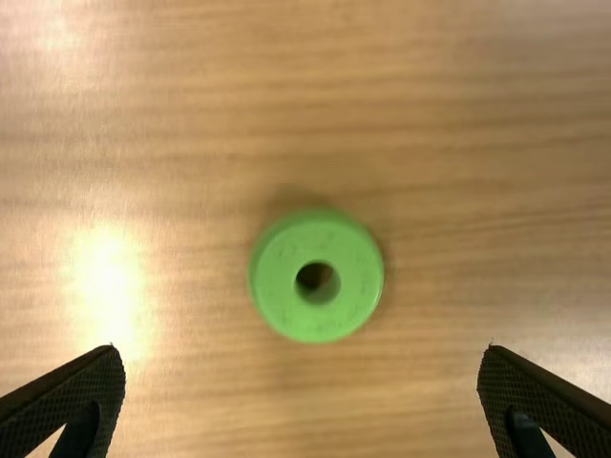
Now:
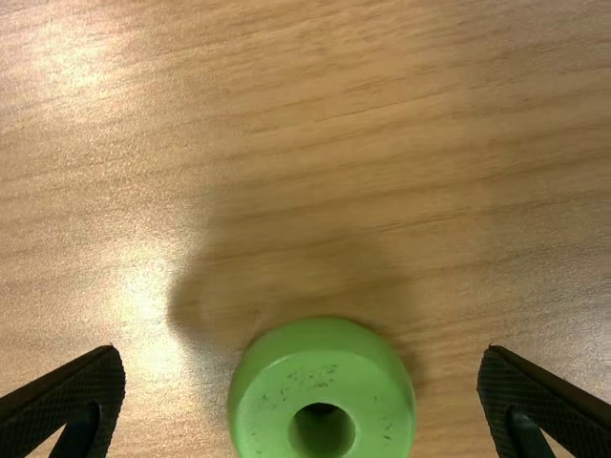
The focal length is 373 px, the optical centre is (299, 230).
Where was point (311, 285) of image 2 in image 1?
[316, 188]
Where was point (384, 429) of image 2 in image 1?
[361, 283]
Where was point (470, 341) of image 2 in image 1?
[423, 243]
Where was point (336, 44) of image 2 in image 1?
[356, 15]
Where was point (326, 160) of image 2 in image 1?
[338, 97]
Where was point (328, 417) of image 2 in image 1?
[319, 282]
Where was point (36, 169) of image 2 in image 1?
[120, 73]
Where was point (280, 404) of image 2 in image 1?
[290, 258]
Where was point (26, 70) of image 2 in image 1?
out of view
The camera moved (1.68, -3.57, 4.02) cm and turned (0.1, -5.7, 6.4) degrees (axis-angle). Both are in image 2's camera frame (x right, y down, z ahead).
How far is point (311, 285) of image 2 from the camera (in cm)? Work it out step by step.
Match in image 1: (316, 188)
Lens distortion: small
Corrected for the turn = (316, 188) rotated by (-0.1, 5.7, -6.4) degrees = (349, 185)
Parallax in y = 185 - 285 = -100 px
Pixels from centre = 185 - 230 = -45 px
Depth = (focal length × move down - pixels from centre × move ahead) / parallax = (373 × (-3.57) - (-45) × 4.02) / (-100) = (-1331.61 - (-180.9)) / (-100) = -1150.71 / (-100) = 11.5 cm
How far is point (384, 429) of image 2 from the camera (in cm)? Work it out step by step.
Match in image 1: (361, 283)
Lens distortion: small
Corrected for the turn = (361, 283) rotated by (-0.1, 5.7, -6.4) degrees = (406, 275)
Parallax in y = 275 - 429 = -154 px
Pixels from centre = 275 - 230 = 45 px
Depth = (focal length × move down - pixels from centre × move ahead) / parallax = (373 × (-3.57) - 45 × 4.02) / (-154) = (-1331.61 - 180.9) / (-154) = -1512.51 / (-154) = 9.8 cm
